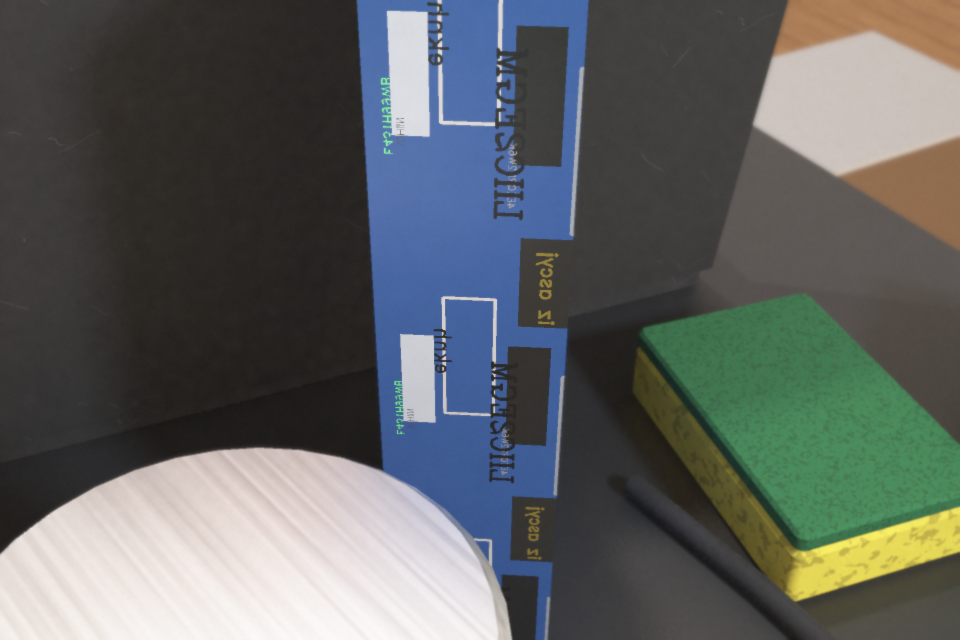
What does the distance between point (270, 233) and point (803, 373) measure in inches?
6.19

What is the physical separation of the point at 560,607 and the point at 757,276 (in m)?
0.17

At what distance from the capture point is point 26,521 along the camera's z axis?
1.080ft

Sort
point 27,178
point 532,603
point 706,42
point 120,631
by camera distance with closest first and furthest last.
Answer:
point 120,631
point 532,603
point 27,178
point 706,42

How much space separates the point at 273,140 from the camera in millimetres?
305

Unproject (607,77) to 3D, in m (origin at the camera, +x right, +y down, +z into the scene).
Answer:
(0.036, -0.069, 0.336)

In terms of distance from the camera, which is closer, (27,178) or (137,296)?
(27,178)

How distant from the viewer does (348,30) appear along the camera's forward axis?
0.29 meters

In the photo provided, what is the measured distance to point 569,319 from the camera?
40.7cm

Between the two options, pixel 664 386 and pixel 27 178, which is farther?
pixel 664 386

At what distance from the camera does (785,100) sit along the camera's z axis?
5.258 feet

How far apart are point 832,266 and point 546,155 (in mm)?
266

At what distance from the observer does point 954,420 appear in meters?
0.37

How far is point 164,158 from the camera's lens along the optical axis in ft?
0.97

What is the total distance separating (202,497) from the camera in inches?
7.20

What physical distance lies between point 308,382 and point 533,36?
21.0 centimetres

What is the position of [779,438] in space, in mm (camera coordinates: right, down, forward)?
(81, 32, 321)

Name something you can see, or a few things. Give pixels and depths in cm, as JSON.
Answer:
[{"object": "sponge", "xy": [802, 443], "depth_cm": 31.9}]
